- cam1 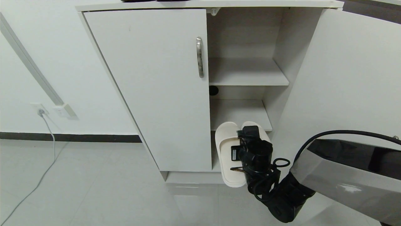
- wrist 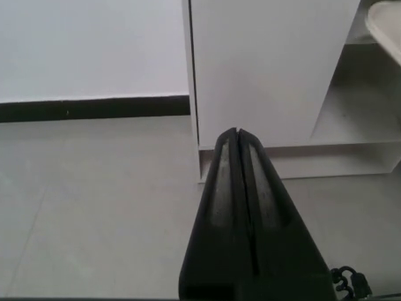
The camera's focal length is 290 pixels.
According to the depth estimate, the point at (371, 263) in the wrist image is 0.481 meters from the camera.
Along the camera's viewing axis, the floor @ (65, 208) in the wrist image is 0.565 meters out.
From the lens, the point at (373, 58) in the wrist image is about 0.589 meters away.
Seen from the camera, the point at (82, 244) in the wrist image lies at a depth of 0.519 meters.
